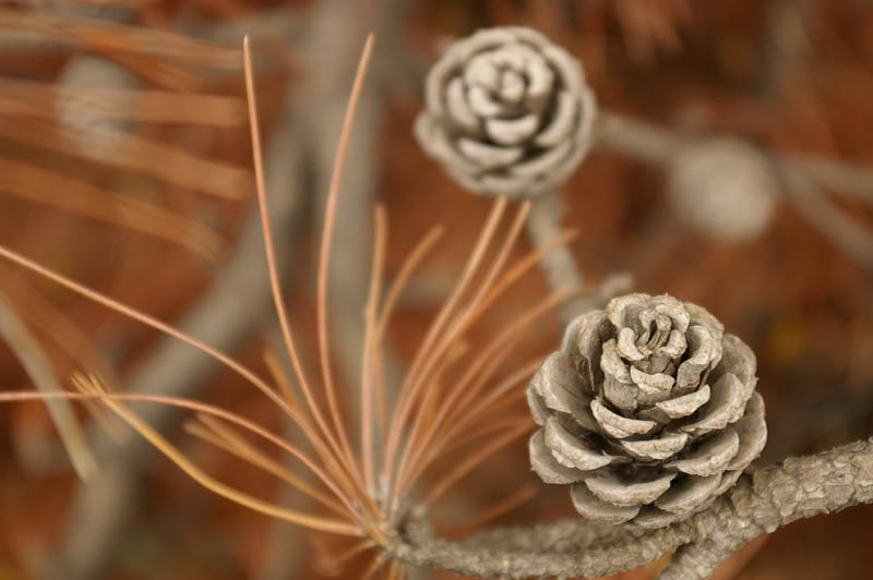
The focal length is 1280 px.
- What does the large pine cone located at <645, 410> measure across?
- 4.5cm
- How far is the large pine cone located at <645, 410> from where the picture was taken?
- 23.7cm
